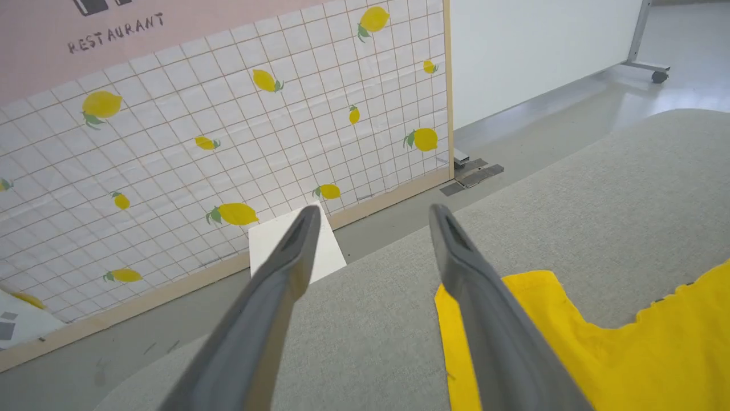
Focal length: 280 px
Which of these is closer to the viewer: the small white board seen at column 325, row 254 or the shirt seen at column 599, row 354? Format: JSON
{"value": "shirt"}
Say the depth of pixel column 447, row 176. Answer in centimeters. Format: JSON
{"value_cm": 97.6}
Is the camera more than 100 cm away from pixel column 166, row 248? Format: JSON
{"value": false}
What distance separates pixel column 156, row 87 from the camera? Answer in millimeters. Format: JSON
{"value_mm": 540}
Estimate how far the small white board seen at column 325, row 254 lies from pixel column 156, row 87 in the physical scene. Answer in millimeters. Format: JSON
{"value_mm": 497}
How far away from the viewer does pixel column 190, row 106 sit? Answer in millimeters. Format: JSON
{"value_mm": 581}
